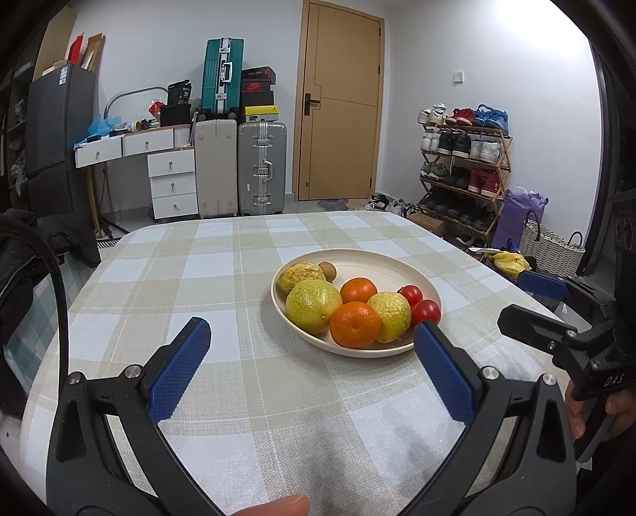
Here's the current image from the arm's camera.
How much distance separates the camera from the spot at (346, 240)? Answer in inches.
I'd say 21.0 inches.
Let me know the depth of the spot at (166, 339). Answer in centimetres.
Maybe 23.4 centimetres.
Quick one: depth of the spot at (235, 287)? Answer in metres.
Around 0.355 metres.
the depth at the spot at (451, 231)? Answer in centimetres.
Somewhere near 198.0 centimetres.
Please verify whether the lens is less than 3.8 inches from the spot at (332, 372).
No.
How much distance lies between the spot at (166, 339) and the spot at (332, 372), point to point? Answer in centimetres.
My estimate is 19.2 centimetres.
